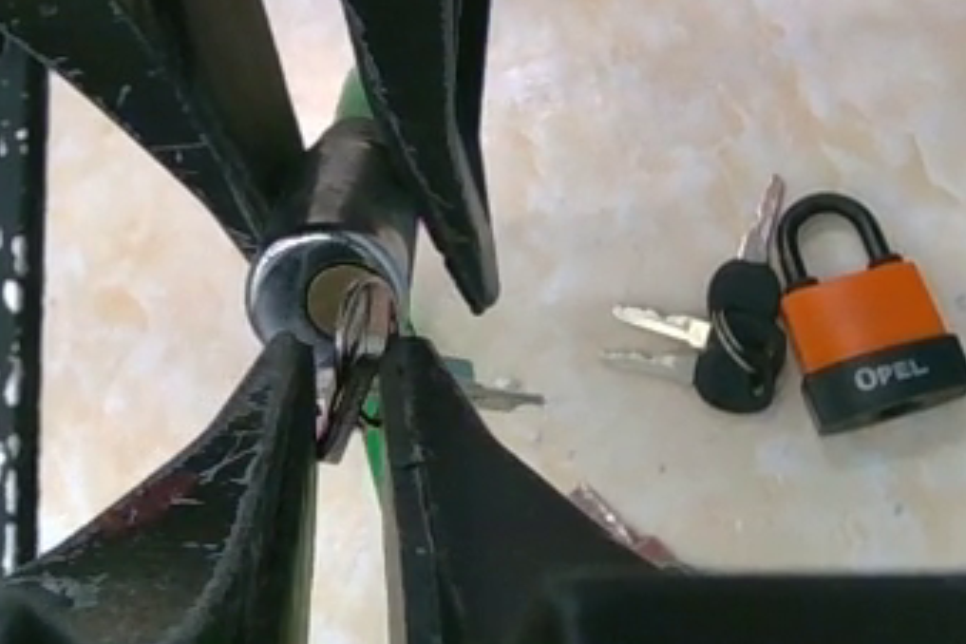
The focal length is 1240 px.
[request] What's the distance to the orange OPEL padlock from the camera position? Round it. Use a full sentence.
[reply] The orange OPEL padlock appears at a camera distance of 36 cm.
[request] The orange OPEL padlock less wide than 9.6 cm? Answer yes or no.
[reply] Yes.
